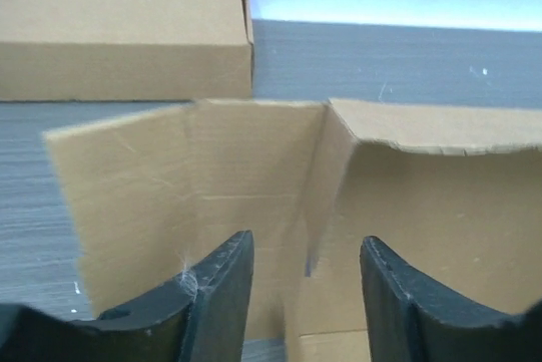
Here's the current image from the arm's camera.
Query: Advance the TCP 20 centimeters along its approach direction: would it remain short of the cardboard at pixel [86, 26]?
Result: Yep
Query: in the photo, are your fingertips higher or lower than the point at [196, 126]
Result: Lower
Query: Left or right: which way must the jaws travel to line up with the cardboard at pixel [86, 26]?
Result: Left
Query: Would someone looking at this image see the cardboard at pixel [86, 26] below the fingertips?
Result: Nope
